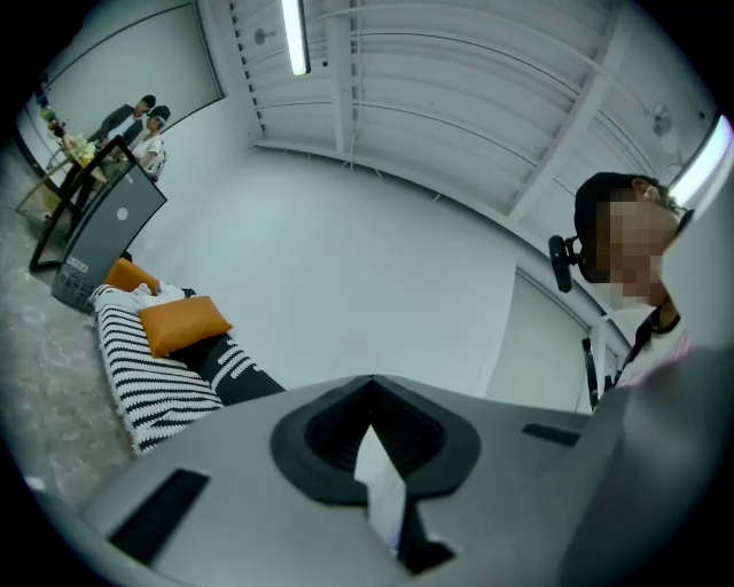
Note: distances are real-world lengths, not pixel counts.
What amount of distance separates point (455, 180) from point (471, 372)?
1502mm

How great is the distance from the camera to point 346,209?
51.94 inches

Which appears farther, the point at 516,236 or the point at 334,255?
the point at 516,236

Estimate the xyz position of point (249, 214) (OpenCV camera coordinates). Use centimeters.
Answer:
(-106.4, -68.2, 130.9)

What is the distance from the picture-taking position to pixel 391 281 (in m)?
1.064

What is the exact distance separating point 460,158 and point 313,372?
6.028ft

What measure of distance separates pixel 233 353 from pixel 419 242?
137.3 centimetres

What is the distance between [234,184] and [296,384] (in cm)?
223.9

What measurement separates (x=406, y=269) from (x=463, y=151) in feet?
3.555

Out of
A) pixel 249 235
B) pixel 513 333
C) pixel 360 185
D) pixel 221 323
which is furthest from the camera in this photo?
pixel 360 185

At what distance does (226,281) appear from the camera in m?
1.040

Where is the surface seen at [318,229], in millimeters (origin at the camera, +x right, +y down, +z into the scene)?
(-371, -454, 1227)

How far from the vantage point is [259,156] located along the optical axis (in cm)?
181.0

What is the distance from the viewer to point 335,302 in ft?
3.290

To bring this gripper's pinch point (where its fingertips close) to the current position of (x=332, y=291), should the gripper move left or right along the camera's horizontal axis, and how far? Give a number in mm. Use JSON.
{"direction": "left", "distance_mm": 225}

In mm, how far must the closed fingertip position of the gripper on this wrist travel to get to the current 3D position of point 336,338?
853

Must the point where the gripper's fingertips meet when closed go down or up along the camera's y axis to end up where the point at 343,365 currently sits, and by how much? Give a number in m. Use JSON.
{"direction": "down", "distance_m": 0.338}

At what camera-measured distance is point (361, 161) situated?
142.6 centimetres

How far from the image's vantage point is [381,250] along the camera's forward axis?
1157mm

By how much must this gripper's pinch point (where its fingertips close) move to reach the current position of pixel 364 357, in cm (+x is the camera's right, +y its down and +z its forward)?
(-2.9, 29.9, 77.3)

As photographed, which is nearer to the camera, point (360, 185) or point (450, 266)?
point (450, 266)

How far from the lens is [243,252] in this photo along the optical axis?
1.140 m

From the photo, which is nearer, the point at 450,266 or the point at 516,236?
the point at 450,266

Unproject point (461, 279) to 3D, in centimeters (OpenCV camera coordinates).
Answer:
(62.8, -7.8, 108.4)

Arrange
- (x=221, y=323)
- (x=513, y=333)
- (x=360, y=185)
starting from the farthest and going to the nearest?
(x=360, y=185)
(x=513, y=333)
(x=221, y=323)

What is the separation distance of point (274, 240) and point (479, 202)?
1640mm

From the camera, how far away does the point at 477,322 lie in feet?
3.168
